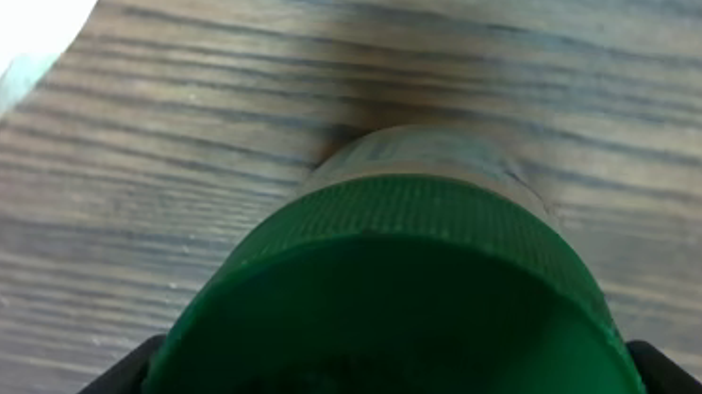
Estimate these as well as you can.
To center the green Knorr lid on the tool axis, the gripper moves 0.2cm to the left and 2.7cm up.
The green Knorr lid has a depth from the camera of 6.0cm.
